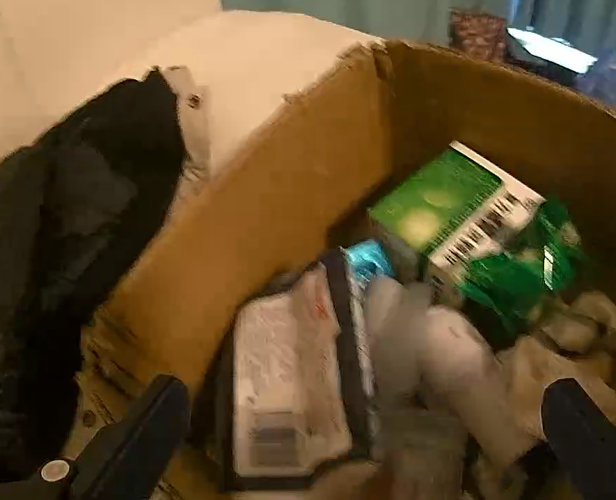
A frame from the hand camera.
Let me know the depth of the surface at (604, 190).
It's roughly 219 millimetres from the lens.

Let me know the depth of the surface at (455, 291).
It's roughly 215 millimetres from the lens.

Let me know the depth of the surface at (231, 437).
It's roughly 185 millimetres from the lens.

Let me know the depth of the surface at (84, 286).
It's roughly 295 millimetres from the lens.

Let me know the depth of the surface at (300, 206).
It's roughly 246 millimetres from the lens.

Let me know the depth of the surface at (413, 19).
It's roughly 824 millimetres from the lens.

